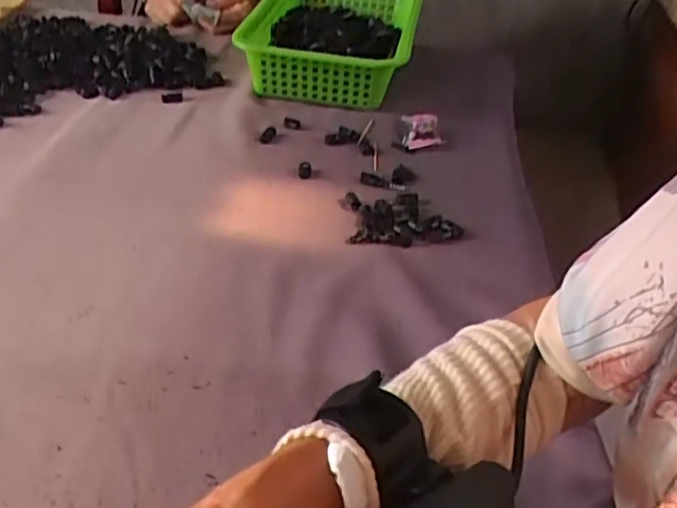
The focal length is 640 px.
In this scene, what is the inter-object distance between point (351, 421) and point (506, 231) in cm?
42.7

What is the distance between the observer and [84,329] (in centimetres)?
49.9

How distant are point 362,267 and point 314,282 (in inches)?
1.82

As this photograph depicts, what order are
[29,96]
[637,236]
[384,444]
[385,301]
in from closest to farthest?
[384,444]
[637,236]
[385,301]
[29,96]

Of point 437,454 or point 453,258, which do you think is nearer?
point 437,454

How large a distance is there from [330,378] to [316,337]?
3.9 cm

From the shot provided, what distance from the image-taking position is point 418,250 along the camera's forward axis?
0.611 m

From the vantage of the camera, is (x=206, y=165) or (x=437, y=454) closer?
(x=437, y=454)

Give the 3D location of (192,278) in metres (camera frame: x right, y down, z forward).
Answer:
(-0.129, 0.022, 0.557)

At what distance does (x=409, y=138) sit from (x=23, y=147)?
0.441m

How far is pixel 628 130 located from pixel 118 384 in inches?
61.56

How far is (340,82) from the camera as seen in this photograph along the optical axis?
816mm

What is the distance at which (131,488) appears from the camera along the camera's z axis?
398 millimetres

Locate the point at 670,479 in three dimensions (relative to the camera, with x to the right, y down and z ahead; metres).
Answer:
(0.164, 0.112, 0.323)

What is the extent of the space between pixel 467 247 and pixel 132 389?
339 millimetres

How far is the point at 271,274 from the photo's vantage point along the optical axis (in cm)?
57.3

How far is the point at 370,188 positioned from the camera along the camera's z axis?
69.0 centimetres

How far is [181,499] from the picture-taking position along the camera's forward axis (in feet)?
1.318

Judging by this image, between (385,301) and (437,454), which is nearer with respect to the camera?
(437,454)

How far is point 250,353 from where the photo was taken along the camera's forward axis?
1.627 ft

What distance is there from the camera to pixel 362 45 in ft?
2.909

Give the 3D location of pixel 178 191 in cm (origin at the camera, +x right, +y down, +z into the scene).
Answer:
(-16.7, -6.5, 65.9)

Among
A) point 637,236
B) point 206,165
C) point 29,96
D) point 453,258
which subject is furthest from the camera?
point 29,96
